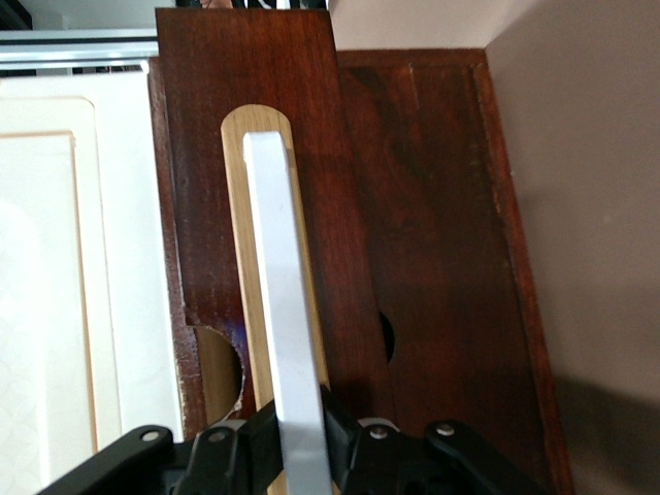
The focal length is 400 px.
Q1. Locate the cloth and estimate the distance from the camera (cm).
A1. I can't see the cloth here.

